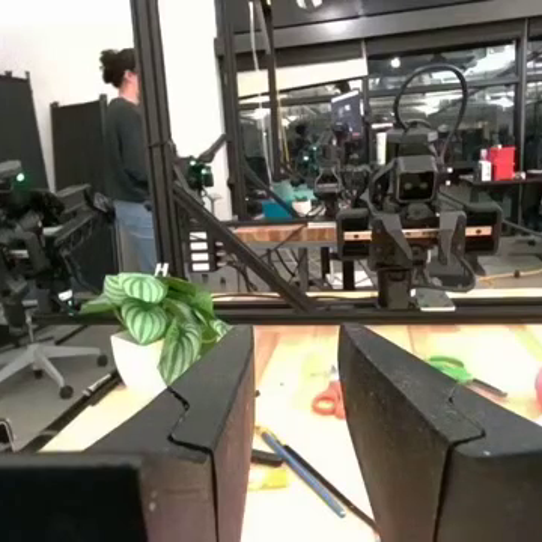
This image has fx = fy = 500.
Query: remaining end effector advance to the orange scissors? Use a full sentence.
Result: The remaining forward travel before the fingers are even with the orange scissors is 348 millimetres.
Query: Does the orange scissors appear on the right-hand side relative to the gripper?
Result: Yes.
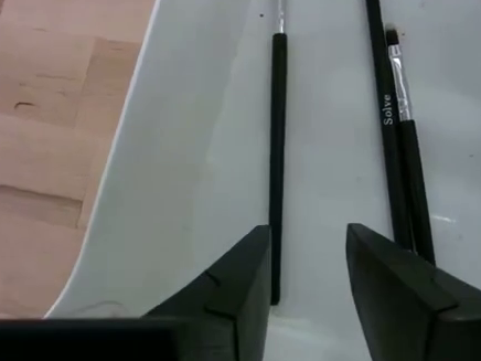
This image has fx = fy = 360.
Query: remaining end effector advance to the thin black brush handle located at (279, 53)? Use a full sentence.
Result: The remaining forward travel before the fingers are even with the thin black brush handle located at (279, 53) is 62 millimetres.
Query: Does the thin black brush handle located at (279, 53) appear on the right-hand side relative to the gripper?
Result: No.
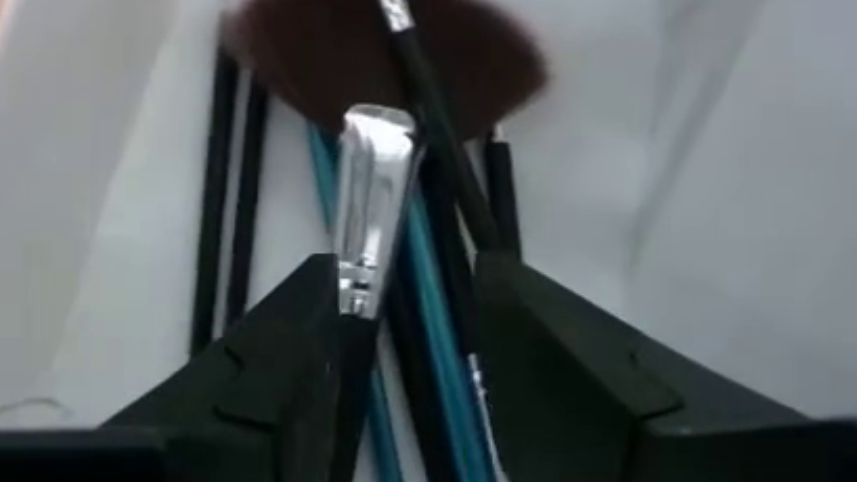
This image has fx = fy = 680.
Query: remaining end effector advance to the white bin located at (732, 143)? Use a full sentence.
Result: The remaining forward travel before the fingers are even with the white bin is 27 millimetres.
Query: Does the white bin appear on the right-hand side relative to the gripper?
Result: Yes.
